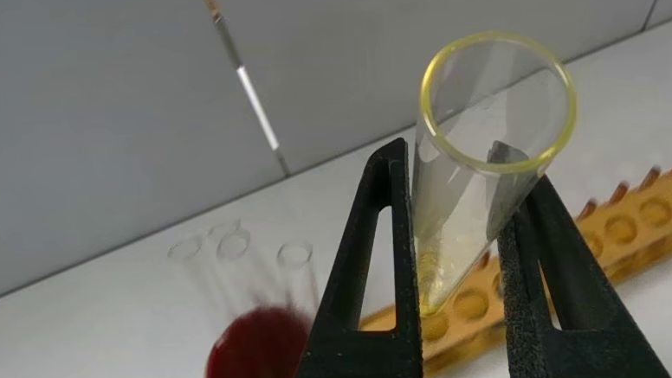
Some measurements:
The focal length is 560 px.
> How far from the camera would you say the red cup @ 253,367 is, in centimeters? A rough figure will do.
39 cm
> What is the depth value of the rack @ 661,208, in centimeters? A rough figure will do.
37 cm
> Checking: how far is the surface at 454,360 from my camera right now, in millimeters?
415 mm
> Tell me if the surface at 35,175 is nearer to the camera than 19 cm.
No
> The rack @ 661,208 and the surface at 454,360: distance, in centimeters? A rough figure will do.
19 cm
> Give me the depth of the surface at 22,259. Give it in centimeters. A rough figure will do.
49 cm
